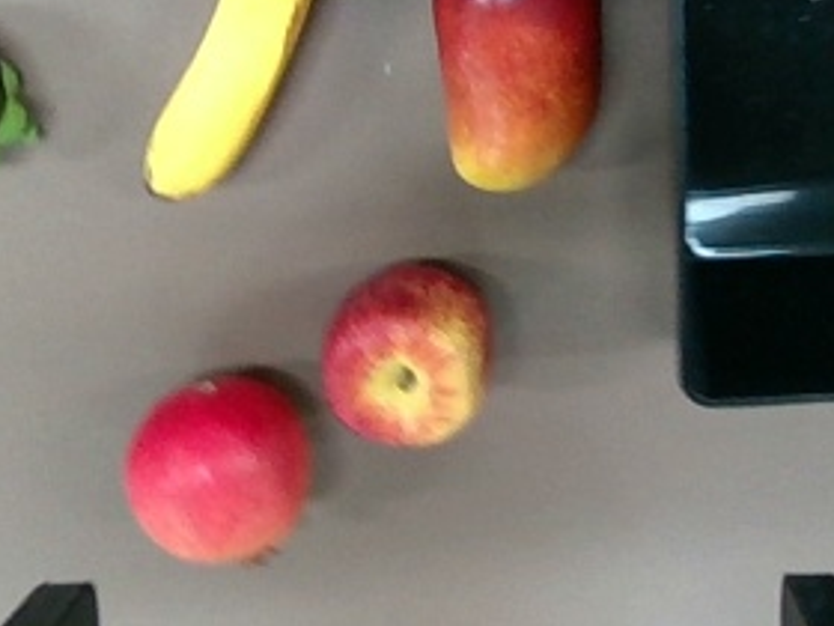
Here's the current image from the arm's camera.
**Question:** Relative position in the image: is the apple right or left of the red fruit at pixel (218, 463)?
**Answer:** right

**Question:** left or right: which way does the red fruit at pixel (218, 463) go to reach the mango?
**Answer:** right

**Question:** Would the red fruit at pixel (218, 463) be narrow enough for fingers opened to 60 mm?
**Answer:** no

